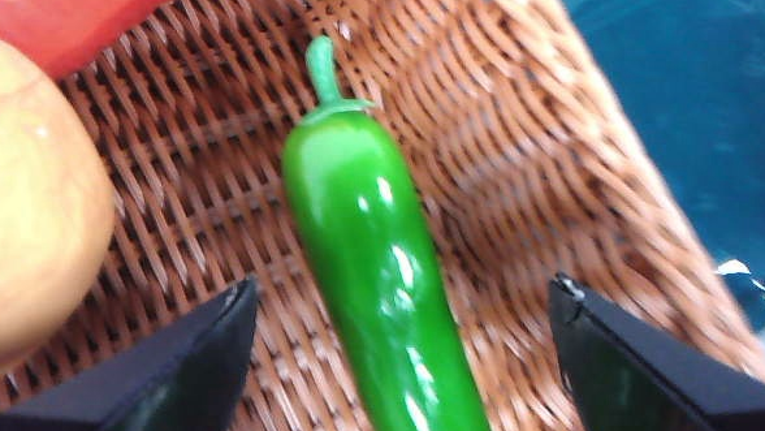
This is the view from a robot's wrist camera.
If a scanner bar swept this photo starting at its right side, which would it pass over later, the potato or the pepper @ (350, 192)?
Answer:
The potato.
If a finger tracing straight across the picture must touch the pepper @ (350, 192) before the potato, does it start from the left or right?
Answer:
Right.
